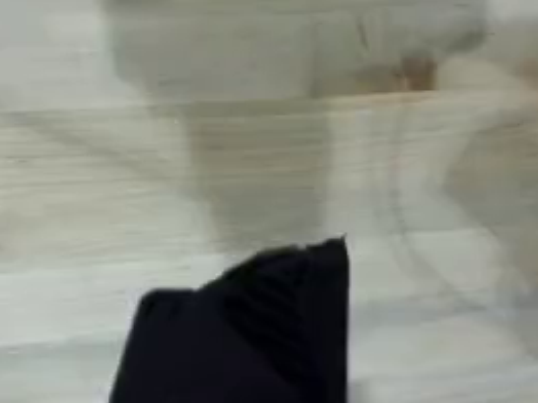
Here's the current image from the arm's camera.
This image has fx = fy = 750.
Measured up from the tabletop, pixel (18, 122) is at 0.0 centimeters.
